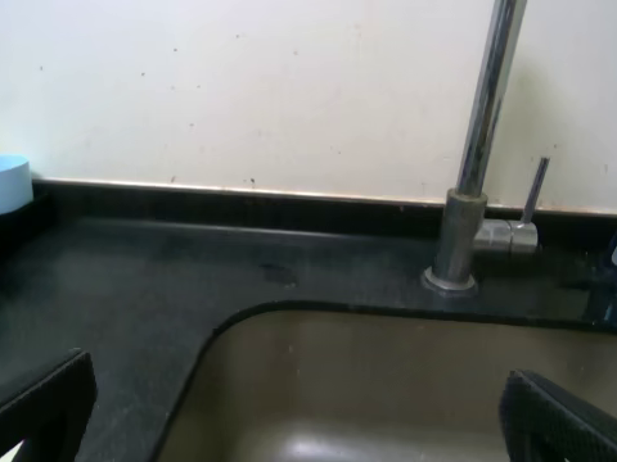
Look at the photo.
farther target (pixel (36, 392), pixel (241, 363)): pixel (241, 363)
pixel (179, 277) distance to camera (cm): 43.9
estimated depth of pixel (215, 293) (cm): 41.8
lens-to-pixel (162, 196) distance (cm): 52.6
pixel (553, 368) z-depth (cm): 42.1
